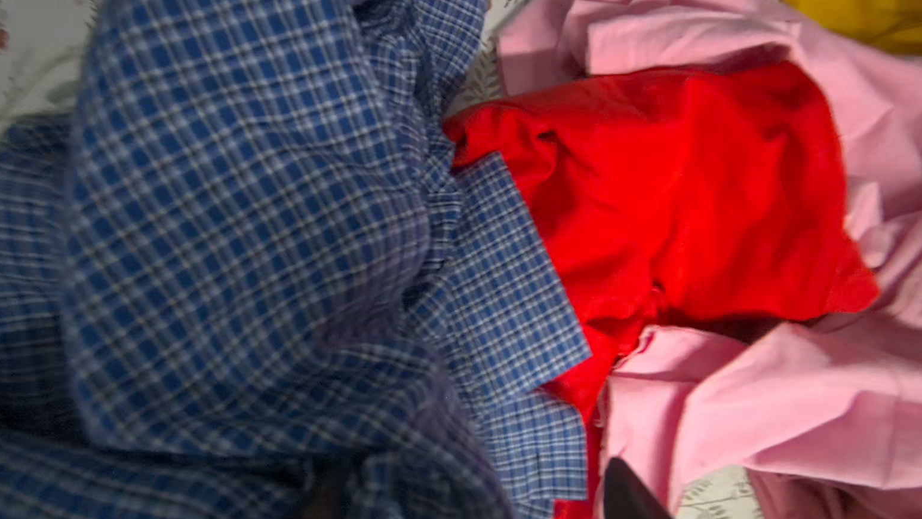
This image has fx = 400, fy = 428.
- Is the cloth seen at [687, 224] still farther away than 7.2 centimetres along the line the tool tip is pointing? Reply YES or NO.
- YES
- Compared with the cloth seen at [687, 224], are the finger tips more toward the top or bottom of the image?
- bottom
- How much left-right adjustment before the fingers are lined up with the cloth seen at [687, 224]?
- right 12 centimetres
